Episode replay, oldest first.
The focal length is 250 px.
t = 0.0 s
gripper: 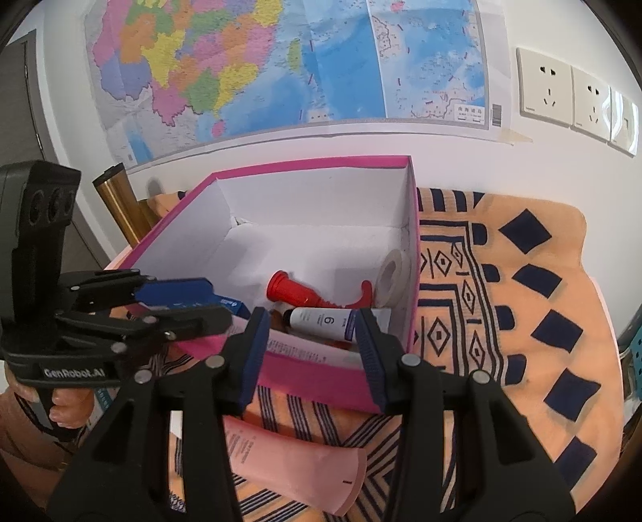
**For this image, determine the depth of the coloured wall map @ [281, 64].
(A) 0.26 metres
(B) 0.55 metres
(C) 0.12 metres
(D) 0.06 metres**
(A)

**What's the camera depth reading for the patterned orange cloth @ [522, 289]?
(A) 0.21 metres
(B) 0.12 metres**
(A)

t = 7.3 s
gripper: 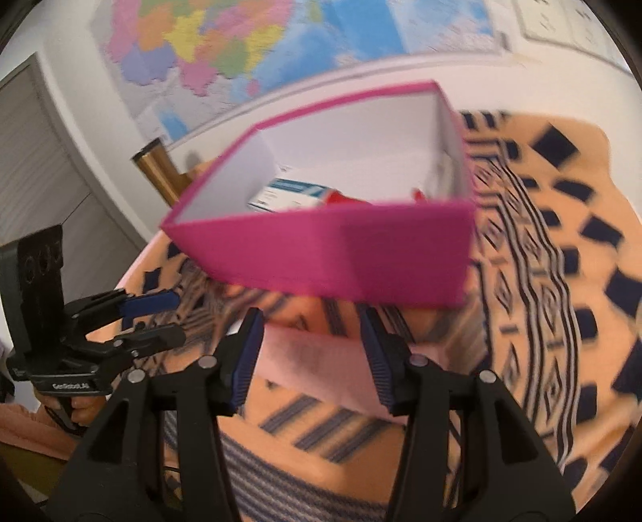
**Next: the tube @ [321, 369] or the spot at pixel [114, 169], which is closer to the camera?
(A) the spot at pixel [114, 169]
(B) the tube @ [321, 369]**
(B)

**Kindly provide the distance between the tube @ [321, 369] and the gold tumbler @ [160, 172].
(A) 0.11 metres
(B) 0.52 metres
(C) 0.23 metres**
(B)

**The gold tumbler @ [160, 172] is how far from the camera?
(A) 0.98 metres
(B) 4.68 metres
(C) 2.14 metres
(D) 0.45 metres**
(D)

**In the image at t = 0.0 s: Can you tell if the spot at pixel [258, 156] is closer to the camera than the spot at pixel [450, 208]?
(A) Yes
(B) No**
(B)

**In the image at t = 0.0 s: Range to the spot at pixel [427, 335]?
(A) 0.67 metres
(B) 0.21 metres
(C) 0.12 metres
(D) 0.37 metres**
(B)

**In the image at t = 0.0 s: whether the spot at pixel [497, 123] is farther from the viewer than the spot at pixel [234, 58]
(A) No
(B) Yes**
(A)

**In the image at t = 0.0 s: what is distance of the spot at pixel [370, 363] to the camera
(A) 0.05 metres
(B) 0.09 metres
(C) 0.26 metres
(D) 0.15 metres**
(B)

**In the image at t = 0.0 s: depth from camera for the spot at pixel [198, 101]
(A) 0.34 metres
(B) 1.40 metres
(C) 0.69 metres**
(A)

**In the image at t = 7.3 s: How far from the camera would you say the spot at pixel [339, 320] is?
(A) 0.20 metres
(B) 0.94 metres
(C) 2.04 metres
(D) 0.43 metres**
(A)

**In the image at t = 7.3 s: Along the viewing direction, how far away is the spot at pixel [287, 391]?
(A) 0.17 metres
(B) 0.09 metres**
(A)

